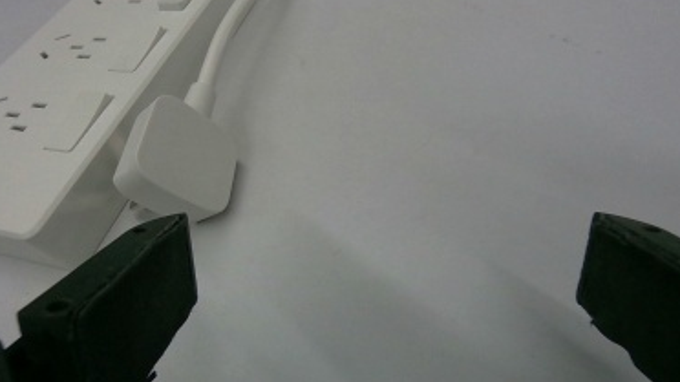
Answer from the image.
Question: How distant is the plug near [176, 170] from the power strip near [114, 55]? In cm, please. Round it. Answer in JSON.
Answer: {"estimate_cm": 9}

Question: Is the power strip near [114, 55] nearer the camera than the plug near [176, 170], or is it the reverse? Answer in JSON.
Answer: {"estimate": "plug"}

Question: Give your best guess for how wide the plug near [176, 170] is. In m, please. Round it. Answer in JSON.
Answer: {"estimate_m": 0.04}

